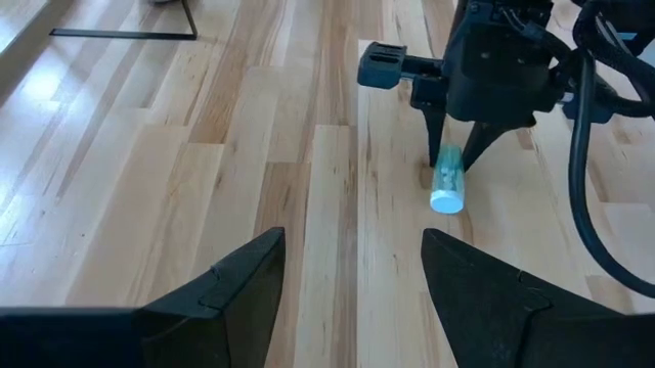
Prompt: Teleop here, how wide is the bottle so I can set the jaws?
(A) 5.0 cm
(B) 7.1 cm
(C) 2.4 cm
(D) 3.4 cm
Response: C

